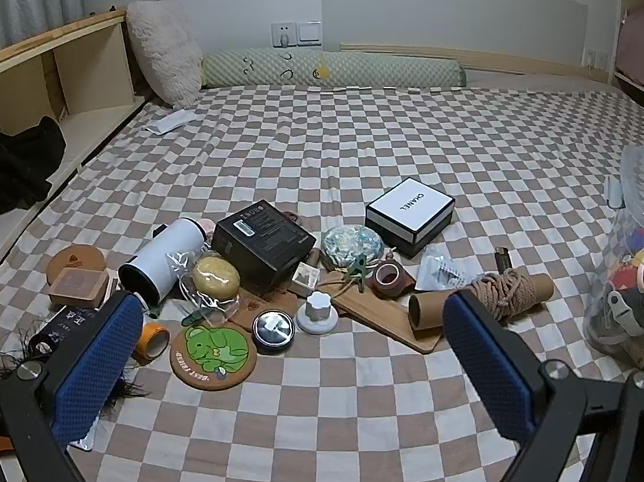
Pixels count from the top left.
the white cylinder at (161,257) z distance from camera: 428 mm
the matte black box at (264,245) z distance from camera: 444 mm
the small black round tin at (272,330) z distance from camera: 386 mm
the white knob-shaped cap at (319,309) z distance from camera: 397 mm
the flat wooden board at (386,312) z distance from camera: 405 mm
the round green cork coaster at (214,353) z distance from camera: 364 mm
